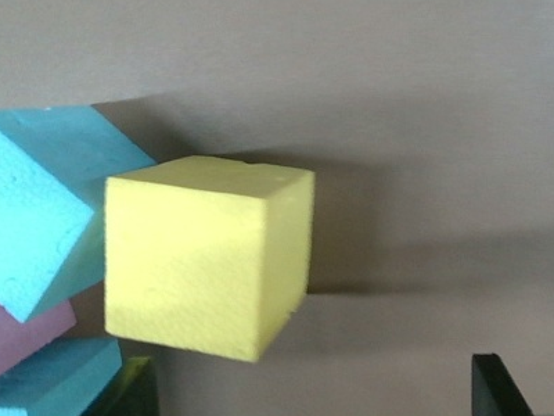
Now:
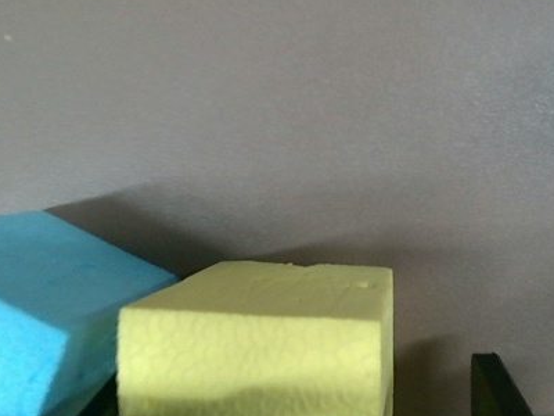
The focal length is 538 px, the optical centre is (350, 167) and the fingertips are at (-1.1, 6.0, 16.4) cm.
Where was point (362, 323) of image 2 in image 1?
[254, 199]
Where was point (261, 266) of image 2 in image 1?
[218, 161]
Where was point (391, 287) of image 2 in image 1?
[307, 184]
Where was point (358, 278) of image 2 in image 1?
[280, 174]
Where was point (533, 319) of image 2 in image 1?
[446, 224]
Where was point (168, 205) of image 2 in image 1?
[178, 112]
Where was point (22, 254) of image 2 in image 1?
[72, 143]
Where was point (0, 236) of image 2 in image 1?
[59, 125]
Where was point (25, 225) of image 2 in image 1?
[76, 117]
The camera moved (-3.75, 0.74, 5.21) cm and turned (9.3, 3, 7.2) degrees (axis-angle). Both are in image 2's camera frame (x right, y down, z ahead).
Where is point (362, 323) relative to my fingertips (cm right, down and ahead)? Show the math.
Match in image 1: (254, 199)
Lens distortion: small
With the camera's turn undone = (254, 199) rotated by (-9.3, -3, -7.2) degrees = (232, 303)
Disparity in x = 232 - 362 = -130 px
Pixels from centre = 232 - 350 = -118 px
Depth = (focal length × move right - pixels from centre × move ahead) / disparity = (538 × (-3.75) - (-118) × 5.21) / (-130) = (-2017.5 - (-614.78)) / (-130) = -1402.72 / (-130) = 10.8 cm
Right of the camera = (x - centre x) × depth / focal length = (362 - 350) × 10.8 / 538 = 0.2 cm
Down from the camera = (y - centre y) × depth / focal length = (323 - 167) × 10.8 / 538 = 3.1 cm
Offset = (right, down, depth) - fingertips = (0.2, 3.1, 10.8) - (-1.1, 6.0, 16.4) = (1.3, -2.9, -5.6) cm
Would the fingertips close on that exact spot? no
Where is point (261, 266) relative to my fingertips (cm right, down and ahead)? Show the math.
Match in image 1: (218, 161)
Lens distortion: small
With the camera's turn undone = (218, 161) rotated by (-9.3, -3, -7.2) degrees = (192, 268)
Disparity in x = 192 - 261 = -69 px
Pixels from centre = 192 - 350 = -158 px
Depth = (focal length × move right - pixels from centre × move ahead) / disparity = (538 × (-3.75) - (-158) × 5.21) / (-69) = (-2017.5 - (-823.18)) / (-69) = -1194.32 / (-69) = 17.3 cm
Right of the camera = (x - centre x) × depth / focal length = (261 - 350) × 17.3 / 538 = -2.9 cm
Down from the camera = (y - centre y) × depth / focal length = (266 - 167) × 17.3 / 538 = 3.2 cm
Offset = (right, down, depth) - fingertips = (-2.9, 3.2, 17.3) - (-1.1, 6.0, 16.4) = (-1.8, -2.8, 0.9) cm
Would the fingertips close on that exact spot? no
